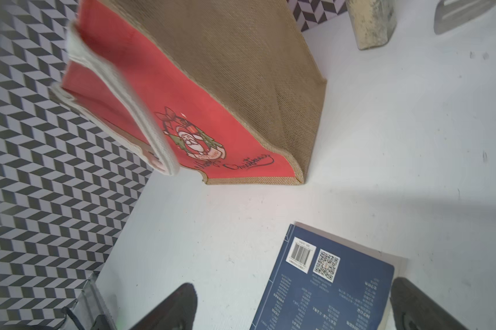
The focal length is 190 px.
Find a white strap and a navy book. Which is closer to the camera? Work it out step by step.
White strap: pixel (81, 54), depth ≈ 13.5 cm
Navy book: pixel (323, 306), depth ≈ 19.5 cm
Comparison: 13.5 < 19.5
Closer: white strap
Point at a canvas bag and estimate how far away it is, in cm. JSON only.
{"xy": [197, 80], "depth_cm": 15.1}
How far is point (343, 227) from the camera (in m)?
0.220
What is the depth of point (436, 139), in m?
0.205
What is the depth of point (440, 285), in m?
0.158
